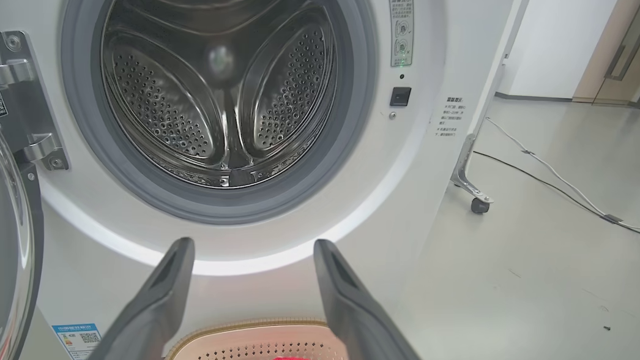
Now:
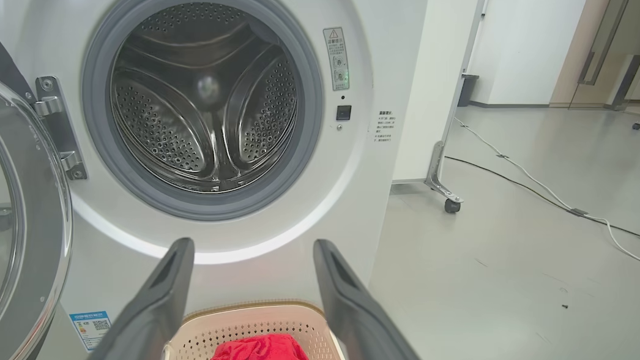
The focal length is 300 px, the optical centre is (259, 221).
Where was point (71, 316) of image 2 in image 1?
[55, 328]
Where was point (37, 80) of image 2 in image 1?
[0, 36]
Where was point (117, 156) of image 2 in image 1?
[107, 141]
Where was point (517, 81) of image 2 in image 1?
[542, 73]
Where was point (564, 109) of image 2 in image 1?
[587, 105]
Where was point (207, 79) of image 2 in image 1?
[221, 49]
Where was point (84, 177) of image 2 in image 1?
[65, 166]
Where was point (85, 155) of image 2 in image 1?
[66, 138]
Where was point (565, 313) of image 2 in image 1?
[605, 337]
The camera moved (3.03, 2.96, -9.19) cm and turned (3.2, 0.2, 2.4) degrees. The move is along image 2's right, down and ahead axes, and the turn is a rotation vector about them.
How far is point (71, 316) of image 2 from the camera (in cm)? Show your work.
Same point in image 1: (55, 328)
Lens distortion: small
Corrected for the turn = (55, 328) rotated by (-3.2, -0.2, -2.4) degrees = (54, 356)
Shift in y = 356 - 316 = 40 px
Pixels from centre = 356 - 221 = 135 px
Depth = (focal length * move down - pixels from centre * move ahead) / shift = (300 * 2.96 - 135 * (-9.19)) / 40 = (888 - (-1240.65)) / 40 = 2128.65 / 40 = 53.2 cm
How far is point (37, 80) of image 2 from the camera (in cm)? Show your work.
Same point in image 1: (0, 36)
Lens distortion: too large to triangulate
Depth ~ 35.9 cm
